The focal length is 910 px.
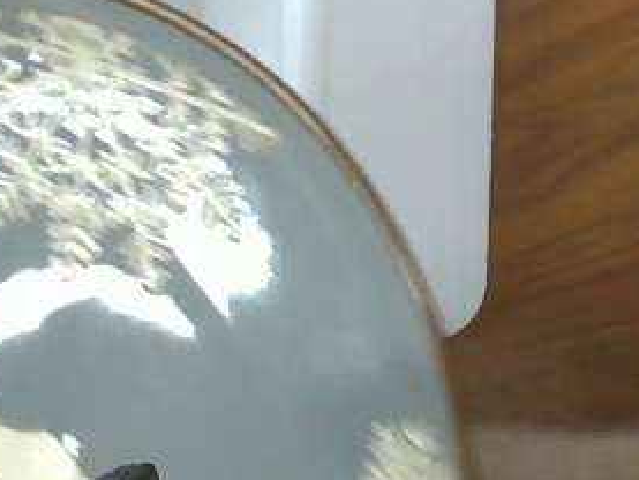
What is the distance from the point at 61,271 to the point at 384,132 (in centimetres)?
14.4

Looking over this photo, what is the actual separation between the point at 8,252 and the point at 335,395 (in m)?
0.092

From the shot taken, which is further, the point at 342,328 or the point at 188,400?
the point at 188,400

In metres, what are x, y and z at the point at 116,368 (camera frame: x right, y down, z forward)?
(-0.046, 0.029, 0.211)

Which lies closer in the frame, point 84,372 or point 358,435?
point 358,435

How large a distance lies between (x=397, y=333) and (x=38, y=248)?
95mm

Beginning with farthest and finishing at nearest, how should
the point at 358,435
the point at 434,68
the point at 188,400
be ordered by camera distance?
the point at 434,68 → the point at 188,400 → the point at 358,435

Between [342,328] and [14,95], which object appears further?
[14,95]

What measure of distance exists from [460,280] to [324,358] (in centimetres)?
19.5

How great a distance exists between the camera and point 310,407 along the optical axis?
0.182 metres

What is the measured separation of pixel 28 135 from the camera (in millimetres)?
215

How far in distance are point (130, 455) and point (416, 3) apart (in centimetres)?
21.4

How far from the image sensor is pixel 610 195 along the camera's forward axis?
13.45 inches

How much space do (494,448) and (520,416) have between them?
20mm

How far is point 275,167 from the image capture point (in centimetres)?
18.3

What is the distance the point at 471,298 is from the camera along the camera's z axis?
376mm

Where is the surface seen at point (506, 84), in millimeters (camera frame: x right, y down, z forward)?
(80, -66, 394)

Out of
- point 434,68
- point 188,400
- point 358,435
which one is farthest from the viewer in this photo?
point 434,68

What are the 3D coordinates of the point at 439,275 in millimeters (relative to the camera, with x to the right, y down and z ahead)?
(47, 14, 353)

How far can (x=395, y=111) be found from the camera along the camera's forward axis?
33.5 centimetres

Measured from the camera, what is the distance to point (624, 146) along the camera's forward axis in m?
0.341

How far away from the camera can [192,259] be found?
0.646 ft

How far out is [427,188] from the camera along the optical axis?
34.8 cm
